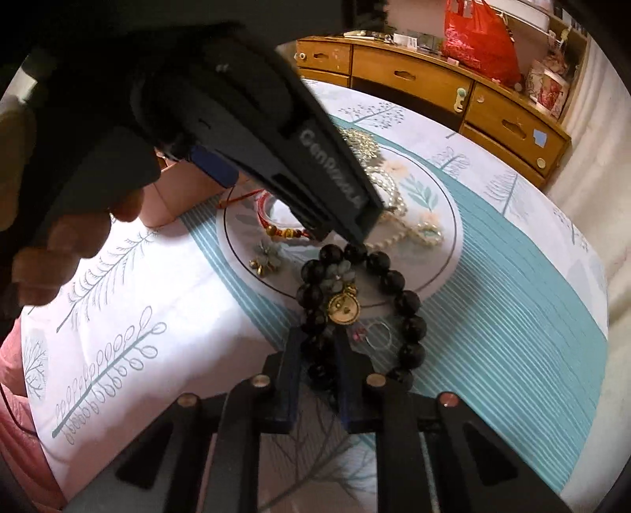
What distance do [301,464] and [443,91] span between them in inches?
36.49

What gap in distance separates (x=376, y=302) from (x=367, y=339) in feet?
0.077

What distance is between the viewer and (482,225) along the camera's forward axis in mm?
174

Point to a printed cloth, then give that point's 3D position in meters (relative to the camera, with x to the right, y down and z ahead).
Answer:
[118,316], at (-0.149, 0.034, 0.134)

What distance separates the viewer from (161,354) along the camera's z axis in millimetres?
122

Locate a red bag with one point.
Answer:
(476,42)

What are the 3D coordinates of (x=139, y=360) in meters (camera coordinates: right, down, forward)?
(-0.116, 0.058, 0.119)

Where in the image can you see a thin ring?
(378, 336)

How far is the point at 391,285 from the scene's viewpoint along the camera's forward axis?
13.6 cm

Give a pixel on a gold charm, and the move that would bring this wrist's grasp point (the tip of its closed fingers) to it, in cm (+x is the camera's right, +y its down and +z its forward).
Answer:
(344, 309), offset (1.4, -1.6, 0.2)

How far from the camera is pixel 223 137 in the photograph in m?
0.050

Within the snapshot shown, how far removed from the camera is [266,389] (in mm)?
71

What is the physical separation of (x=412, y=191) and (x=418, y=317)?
12.2 centimetres

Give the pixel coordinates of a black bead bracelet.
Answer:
(410, 303)

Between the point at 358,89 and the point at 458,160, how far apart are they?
0.834m

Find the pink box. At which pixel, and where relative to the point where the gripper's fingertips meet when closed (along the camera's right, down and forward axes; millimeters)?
[169, 205], offset (-124, -91, 39)

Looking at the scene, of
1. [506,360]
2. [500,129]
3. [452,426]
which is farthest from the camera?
[500,129]

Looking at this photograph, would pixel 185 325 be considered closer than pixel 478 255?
Yes

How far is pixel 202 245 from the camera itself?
0.165 m

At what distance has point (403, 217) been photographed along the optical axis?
0.176 m

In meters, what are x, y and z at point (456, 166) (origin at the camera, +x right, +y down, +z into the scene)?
(0.157, -0.117, 0.220)

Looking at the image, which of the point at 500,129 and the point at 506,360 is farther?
the point at 500,129

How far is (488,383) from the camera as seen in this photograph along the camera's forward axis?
0.358 feet
